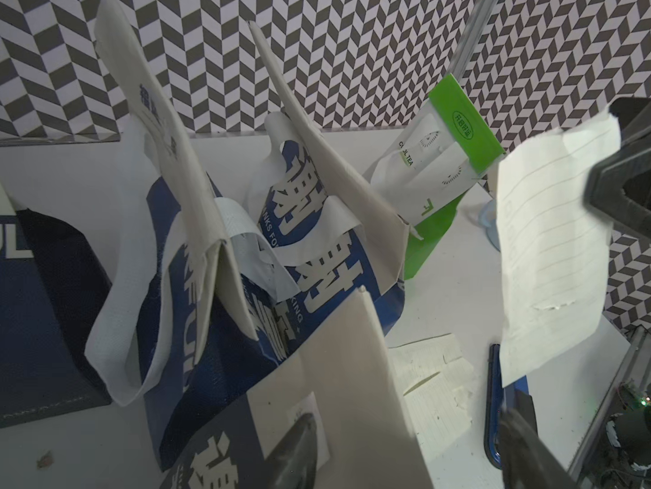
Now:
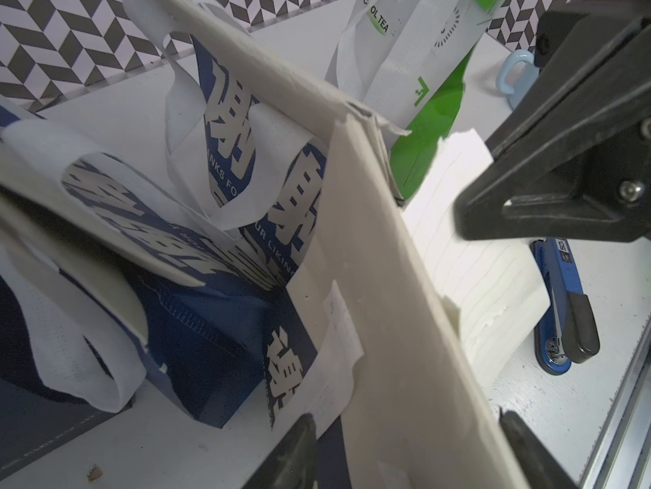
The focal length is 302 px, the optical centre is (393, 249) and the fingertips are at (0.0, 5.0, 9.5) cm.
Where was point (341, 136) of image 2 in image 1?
[381, 231]
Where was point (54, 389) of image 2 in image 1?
[89, 362]
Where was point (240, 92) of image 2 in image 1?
[307, 180]
